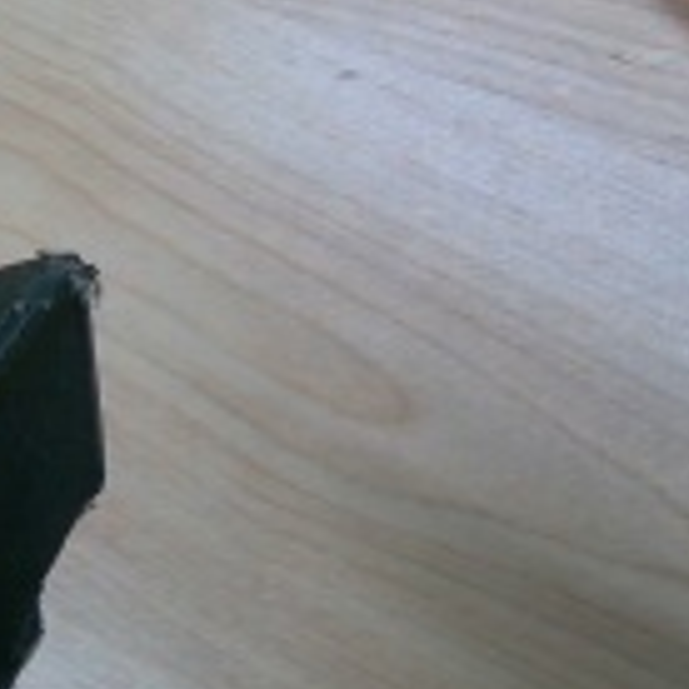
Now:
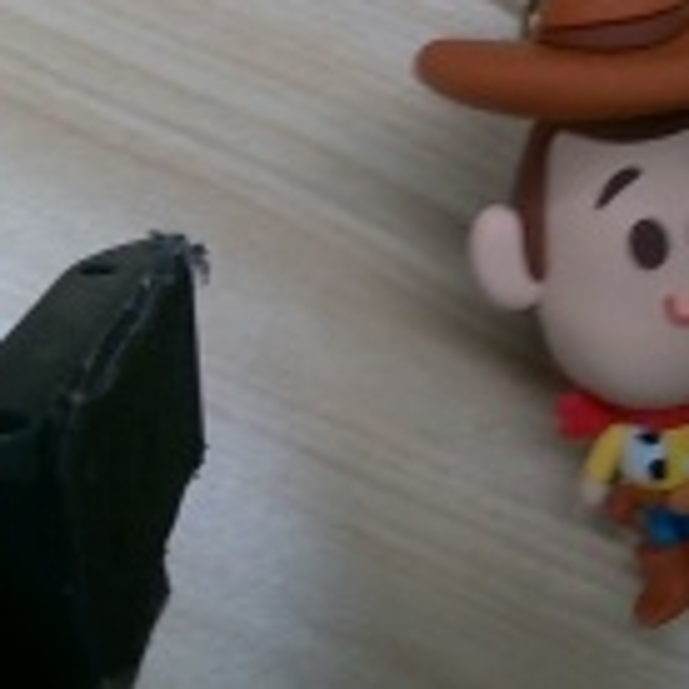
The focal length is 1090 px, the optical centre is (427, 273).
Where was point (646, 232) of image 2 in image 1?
out of view
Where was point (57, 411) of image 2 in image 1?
on the gripper
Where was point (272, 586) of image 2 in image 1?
out of view
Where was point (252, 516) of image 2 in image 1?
out of view
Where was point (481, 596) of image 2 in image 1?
out of view
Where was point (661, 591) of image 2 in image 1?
out of view
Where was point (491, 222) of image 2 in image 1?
out of view
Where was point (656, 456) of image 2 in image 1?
out of view
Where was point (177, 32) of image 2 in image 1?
out of view
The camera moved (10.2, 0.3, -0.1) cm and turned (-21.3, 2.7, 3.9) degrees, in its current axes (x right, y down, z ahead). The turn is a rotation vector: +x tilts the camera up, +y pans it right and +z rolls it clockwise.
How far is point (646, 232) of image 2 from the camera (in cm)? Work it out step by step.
Match in image 1: out of view, so can't triangulate
Depth ≈ 10.6 cm
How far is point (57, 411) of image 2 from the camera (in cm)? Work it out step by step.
Match in image 1: it moves with the camera, so can't triangulate
Depth ≈ 6.9 cm
